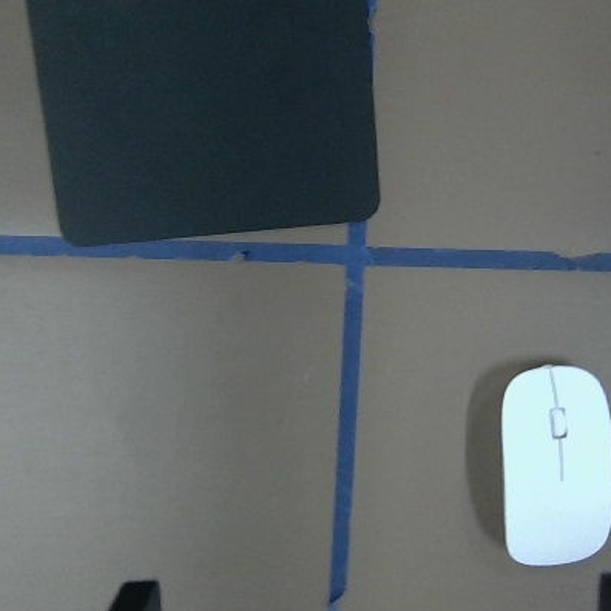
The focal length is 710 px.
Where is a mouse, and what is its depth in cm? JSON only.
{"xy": [557, 437], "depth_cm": 36.8}
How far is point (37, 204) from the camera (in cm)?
36.3
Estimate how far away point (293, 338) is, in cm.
37.9
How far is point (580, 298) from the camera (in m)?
0.377
